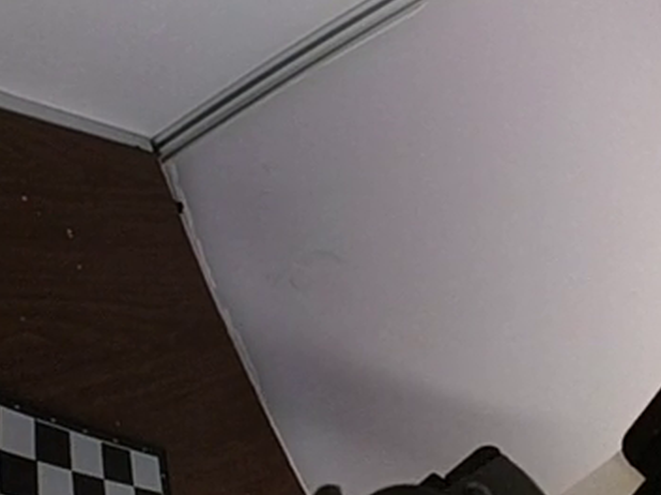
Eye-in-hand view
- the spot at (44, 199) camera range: 56.2 cm.
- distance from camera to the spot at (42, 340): 48.2 cm.
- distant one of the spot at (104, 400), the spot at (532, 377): The spot at (532, 377).
